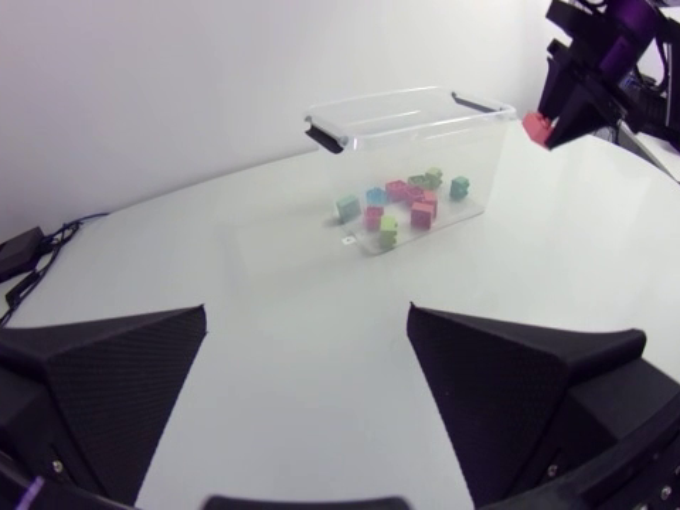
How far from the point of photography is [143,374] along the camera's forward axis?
0.203 ft

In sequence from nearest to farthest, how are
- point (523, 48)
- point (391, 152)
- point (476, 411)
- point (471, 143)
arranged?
point (476, 411) < point (391, 152) < point (471, 143) < point (523, 48)

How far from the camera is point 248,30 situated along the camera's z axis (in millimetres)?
545

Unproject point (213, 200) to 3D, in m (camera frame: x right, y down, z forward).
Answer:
(-0.260, -0.111, 0.618)

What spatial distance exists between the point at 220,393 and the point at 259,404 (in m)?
0.046

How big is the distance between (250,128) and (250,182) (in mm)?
138

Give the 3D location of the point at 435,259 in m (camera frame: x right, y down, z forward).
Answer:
(0.131, 0.008, 0.426)

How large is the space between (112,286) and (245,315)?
25.9cm

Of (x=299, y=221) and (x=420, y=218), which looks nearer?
(x=420, y=218)

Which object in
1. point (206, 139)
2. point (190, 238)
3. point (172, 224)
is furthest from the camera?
point (206, 139)

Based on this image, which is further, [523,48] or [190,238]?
[523,48]

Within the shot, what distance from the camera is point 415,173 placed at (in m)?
0.379

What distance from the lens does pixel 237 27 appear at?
0.531 meters

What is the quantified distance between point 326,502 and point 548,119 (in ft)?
1.349

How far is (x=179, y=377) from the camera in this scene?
0.080 meters

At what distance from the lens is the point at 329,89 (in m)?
0.702

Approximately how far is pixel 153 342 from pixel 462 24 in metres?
1.026

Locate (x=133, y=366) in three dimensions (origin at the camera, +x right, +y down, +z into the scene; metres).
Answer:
(-0.045, 0.026, 0.059)

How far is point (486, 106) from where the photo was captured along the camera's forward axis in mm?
442

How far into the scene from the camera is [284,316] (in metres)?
0.372

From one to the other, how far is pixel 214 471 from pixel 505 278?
1.300 feet

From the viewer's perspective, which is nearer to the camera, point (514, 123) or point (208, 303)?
point (208, 303)

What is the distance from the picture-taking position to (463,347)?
77 millimetres
